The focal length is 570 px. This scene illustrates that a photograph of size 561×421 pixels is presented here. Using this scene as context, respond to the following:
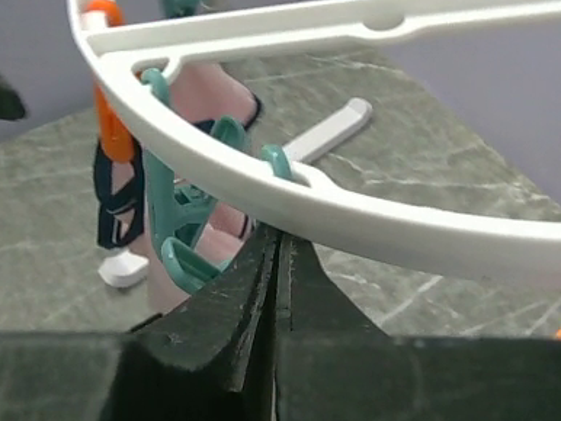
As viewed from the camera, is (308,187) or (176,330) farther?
(308,187)

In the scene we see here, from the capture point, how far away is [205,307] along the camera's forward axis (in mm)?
91

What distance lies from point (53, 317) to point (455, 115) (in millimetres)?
526

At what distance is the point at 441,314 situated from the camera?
55.9cm

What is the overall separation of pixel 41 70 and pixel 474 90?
1.827 feet

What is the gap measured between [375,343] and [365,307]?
0.548 meters

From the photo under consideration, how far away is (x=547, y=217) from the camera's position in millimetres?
617

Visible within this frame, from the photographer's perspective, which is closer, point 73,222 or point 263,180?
point 263,180

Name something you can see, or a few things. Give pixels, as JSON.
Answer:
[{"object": "teal pin", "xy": [176, 233]}]

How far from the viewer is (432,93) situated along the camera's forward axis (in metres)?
0.750

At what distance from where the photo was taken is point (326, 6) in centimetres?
15.5

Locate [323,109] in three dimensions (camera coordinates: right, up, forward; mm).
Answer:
(57, 134, 747)

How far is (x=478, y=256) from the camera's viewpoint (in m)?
0.112

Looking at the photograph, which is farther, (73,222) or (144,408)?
(73,222)

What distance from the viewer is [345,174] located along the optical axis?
675mm

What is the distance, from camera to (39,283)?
61.7 centimetres

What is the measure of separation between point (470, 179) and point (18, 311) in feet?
1.675

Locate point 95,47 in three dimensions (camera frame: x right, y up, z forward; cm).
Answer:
(-5.4, 4.8, 16.6)
